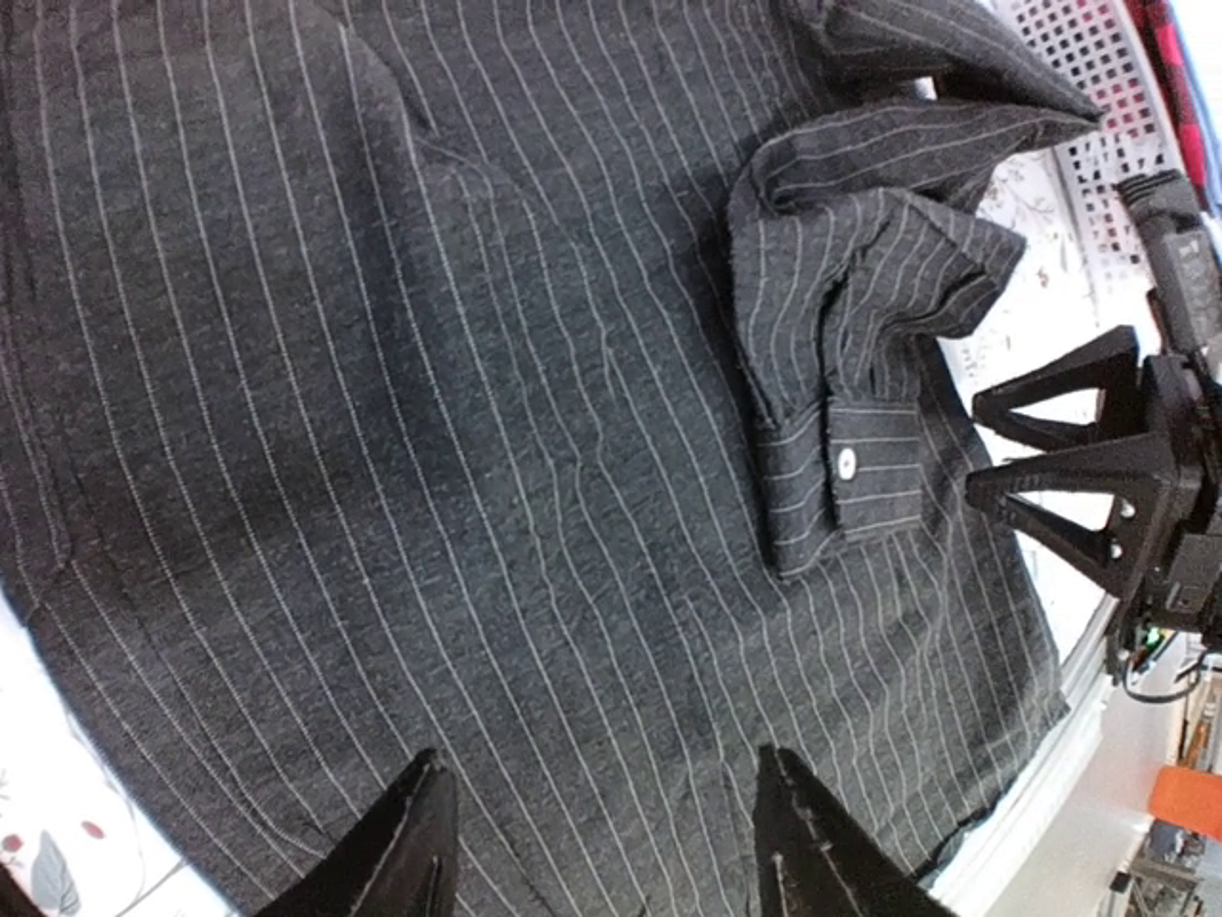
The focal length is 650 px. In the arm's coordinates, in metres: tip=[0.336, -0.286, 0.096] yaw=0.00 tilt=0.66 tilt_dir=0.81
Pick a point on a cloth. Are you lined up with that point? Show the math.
Cloth: pixel (396, 411)
Going straight down, the gripper lands at: (462, 645)
Gap right in the image ≈ -0.019 m
Gap up in the image ≈ 0.061 m
Image right, in the arm's axes = (cos(yaw), sin(yaw)) = (cos(0.00), sin(0.00)) = (1.000, 0.000)
Image up, in the arm's axes = (-sin(yaw), cos(yaw)) = (0.000, 1.000)
Move = gap right × image right + gap up × image up = -0.019 × (1.000, 0.000) + 0.061 × (0.000, 1.000) = (-0.019, 0.061) m
Target = tip + move = (0.336, -0.286) + (-0.019, 0.061) = (0.317, -0.225) m
Distance to move = √((-0.019)² + 0.061²) = 0.064 m
Lined up (within 0.02 m)? 0.064 ≥ 0.02, so no
